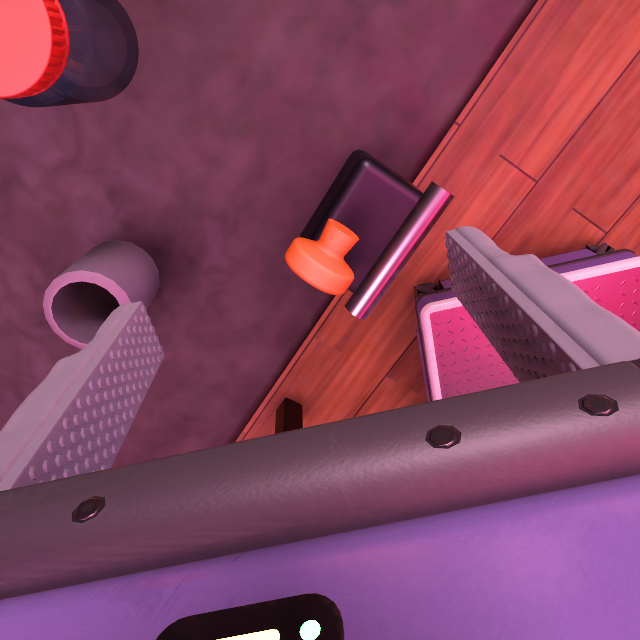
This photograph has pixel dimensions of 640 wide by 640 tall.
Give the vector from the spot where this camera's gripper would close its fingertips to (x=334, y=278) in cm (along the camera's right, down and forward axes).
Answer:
(1.7, -1.7, 13.5)

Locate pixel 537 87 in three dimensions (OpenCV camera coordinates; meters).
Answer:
(0.484, -0.517, 1.121)

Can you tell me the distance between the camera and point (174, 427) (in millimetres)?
500

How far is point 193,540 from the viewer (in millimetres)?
62

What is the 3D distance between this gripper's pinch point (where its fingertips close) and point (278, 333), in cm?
27.8

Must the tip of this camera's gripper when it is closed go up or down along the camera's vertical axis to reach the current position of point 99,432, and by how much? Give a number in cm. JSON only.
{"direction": "down", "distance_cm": 3.9}

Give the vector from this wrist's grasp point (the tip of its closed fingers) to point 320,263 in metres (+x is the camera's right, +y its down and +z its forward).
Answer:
(0.008, -0.027, 0.131)

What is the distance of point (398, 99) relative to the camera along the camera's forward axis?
1.250 ft

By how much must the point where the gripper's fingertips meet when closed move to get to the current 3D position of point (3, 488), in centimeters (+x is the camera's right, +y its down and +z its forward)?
(-5.4, 4.2, -8.6)

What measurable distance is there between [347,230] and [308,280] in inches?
1.76

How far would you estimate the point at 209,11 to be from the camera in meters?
0.352

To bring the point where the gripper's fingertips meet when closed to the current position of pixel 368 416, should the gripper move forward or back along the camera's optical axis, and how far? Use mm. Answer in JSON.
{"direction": "back", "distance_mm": 110}

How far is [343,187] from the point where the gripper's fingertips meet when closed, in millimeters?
188

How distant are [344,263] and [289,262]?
0.123ft

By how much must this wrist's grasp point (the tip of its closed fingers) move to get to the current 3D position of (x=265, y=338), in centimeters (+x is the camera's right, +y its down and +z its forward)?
(-4.2, 2.6, 27.7)

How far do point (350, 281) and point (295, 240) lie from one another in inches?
1.77

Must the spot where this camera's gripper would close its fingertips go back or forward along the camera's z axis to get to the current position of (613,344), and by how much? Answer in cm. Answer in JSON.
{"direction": "back", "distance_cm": 9.0}

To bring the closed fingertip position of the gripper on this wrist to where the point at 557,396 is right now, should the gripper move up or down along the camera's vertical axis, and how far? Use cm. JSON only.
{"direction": "down", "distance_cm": 1.9}

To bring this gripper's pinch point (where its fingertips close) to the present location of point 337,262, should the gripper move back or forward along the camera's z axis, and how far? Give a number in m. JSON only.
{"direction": "forward", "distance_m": 0.142}

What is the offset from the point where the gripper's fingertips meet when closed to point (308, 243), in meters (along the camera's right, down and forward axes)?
(0.000, -0.041, 0.144)
